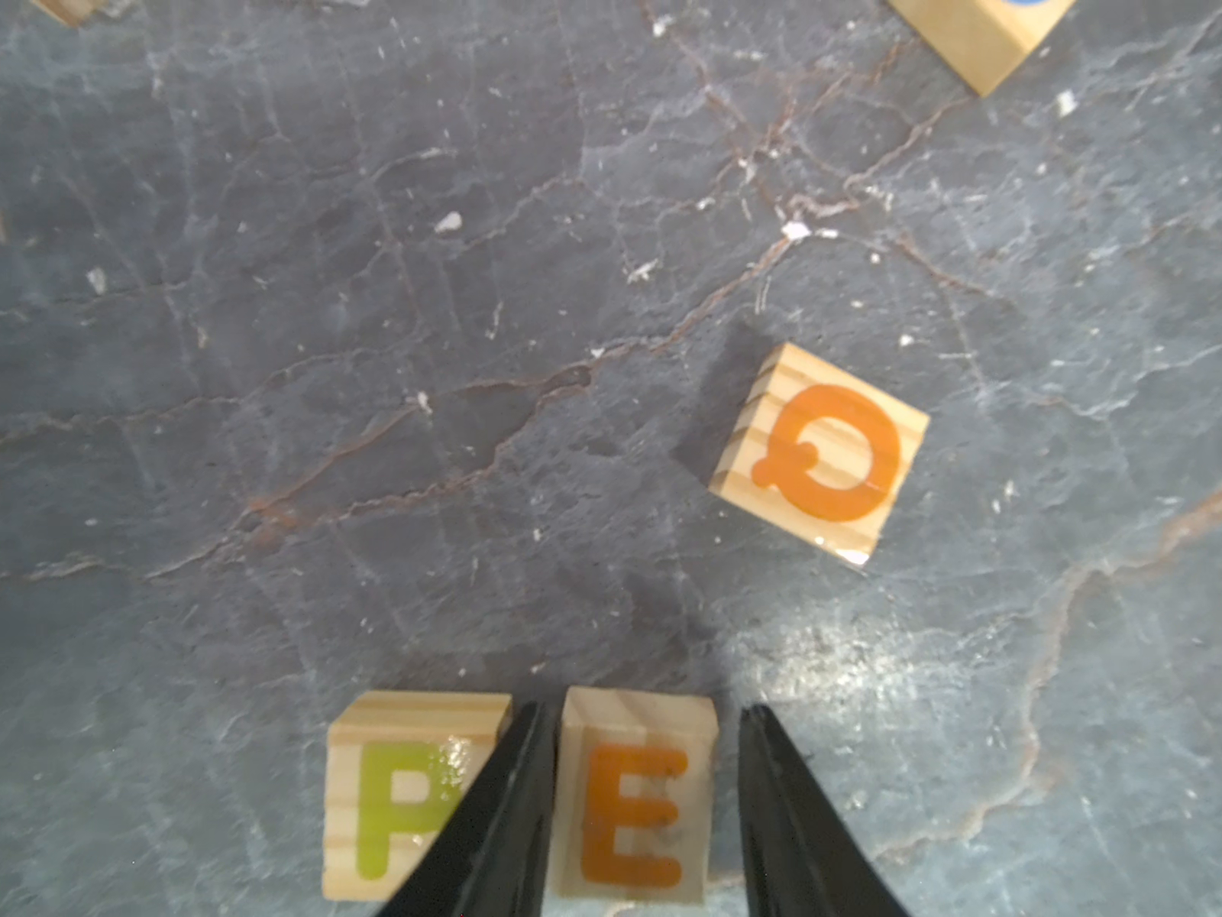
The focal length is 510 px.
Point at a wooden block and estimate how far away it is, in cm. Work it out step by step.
Position in the image: (637, 743)
Endpoints: (556, 790), (711, 802)
Span in pixels = √((711 − 556)² + (802 − 790)²) = 155 px
True span ≈ 2.8 cm
Depth = focal length × true span / span in pixels = 510 × 2.8 / 155 = 9.2 cm
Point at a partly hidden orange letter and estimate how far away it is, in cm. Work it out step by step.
Position in the image: (612, 810)
Endpoints: (585, 813), (677, 818)
Span in pixels = √((677 − 585)² + (818 − 813)²) = 92 px
True span ≈ 1.7 cm
Depth = focal length × true span / span in pixels = 510 × 1.7 / 92 = 9.4 cm
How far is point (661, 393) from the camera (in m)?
0.106
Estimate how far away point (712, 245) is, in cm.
10.6
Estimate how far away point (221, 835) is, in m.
0.104
